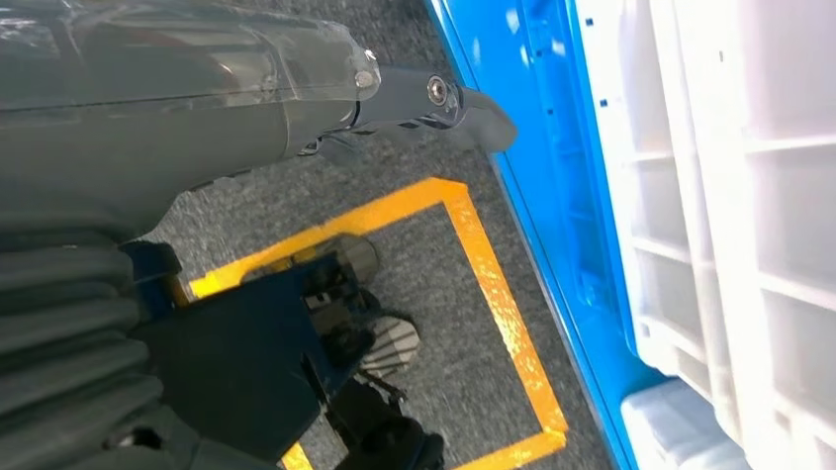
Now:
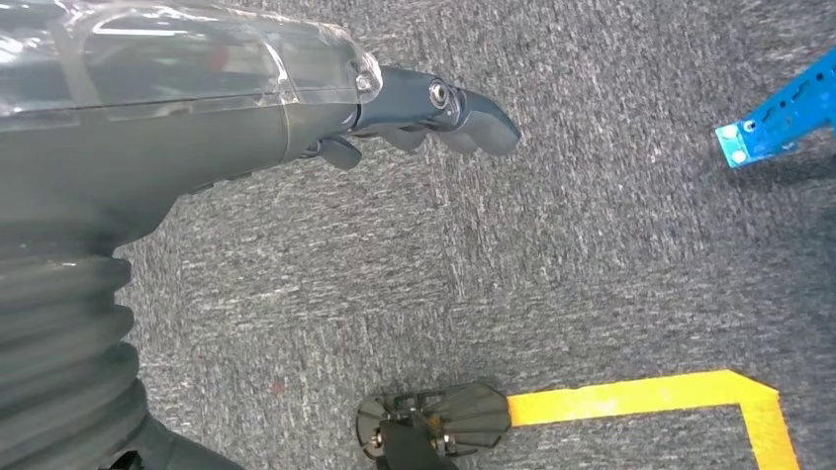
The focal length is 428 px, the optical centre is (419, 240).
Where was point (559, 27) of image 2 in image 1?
out of view
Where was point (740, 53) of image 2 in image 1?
out of view
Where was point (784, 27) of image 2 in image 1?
out of view
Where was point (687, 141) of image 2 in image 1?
out of view
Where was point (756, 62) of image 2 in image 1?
out of view
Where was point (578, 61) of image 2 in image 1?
out of view
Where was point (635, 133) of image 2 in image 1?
out of view
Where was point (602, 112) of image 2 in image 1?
out of view
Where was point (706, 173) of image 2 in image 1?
out of view
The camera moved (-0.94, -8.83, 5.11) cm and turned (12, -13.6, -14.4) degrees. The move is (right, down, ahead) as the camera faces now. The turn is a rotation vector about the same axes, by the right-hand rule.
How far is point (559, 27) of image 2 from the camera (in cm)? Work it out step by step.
In image 1: out of view, so can't triangulate
Estimated depth: about 48.5 cm
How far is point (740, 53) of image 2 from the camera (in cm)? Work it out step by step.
In image 1: out of view, so can't triangulate
Estimated depth: about 43.8 cm
